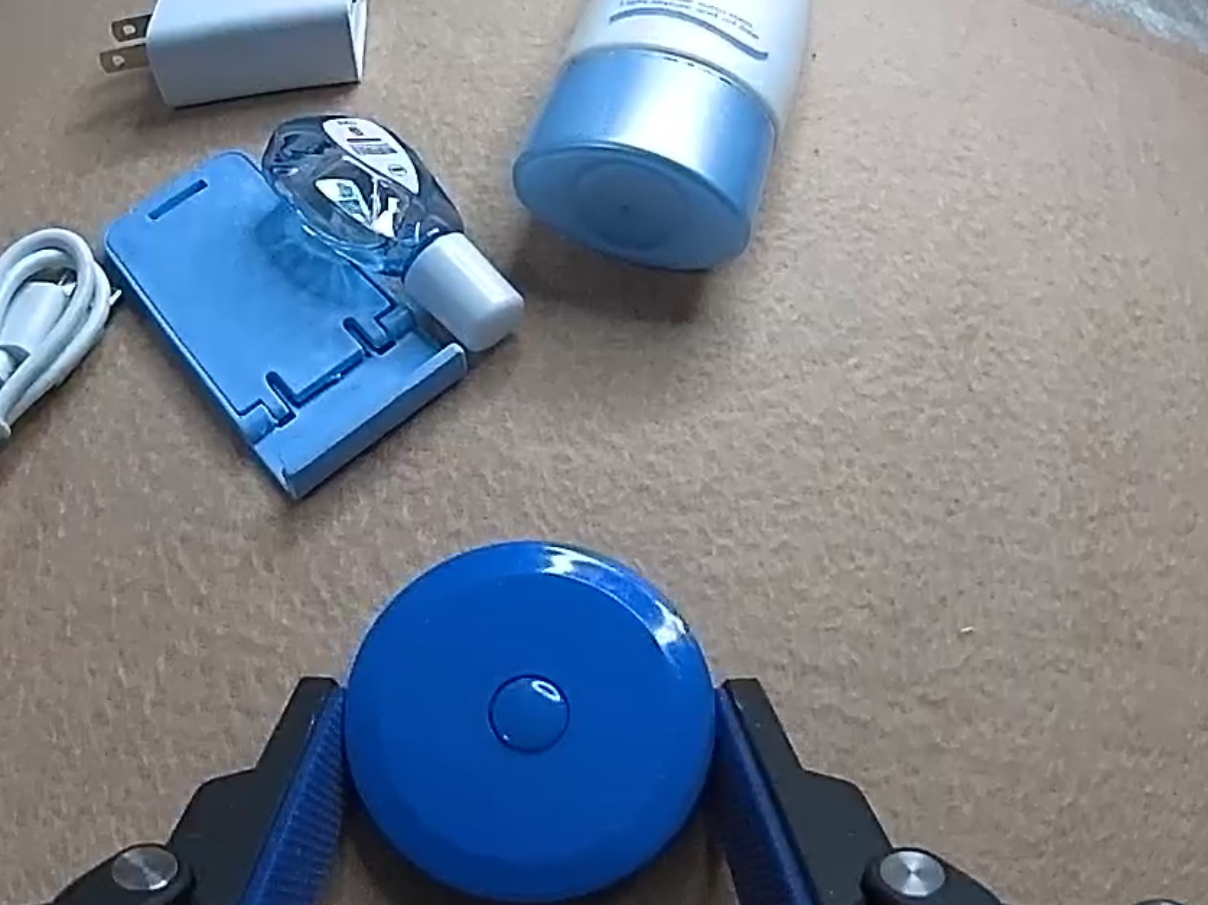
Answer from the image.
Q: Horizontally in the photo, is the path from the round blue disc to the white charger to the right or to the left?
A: left
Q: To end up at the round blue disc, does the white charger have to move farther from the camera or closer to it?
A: closer
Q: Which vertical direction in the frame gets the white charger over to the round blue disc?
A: down
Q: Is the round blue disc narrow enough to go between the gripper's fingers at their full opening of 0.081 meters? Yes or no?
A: yes
